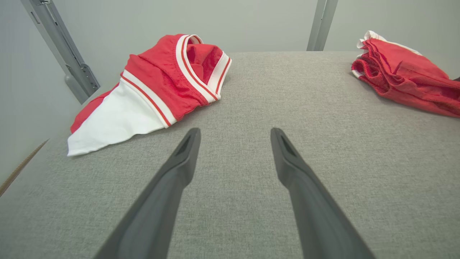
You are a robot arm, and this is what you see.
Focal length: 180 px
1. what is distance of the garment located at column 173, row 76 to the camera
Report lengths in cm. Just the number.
24.1
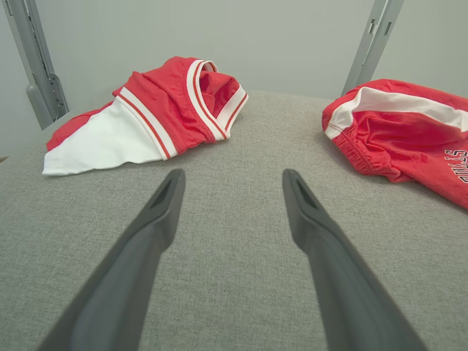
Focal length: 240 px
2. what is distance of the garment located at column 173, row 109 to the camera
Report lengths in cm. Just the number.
28.6
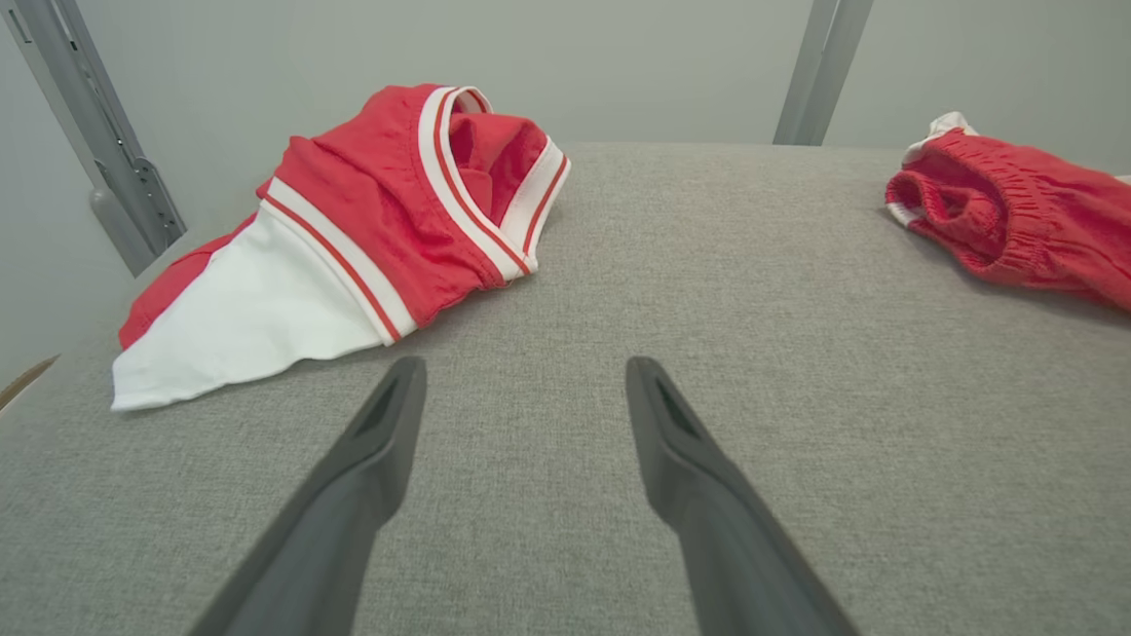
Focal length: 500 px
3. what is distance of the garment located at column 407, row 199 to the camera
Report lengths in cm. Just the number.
24.3
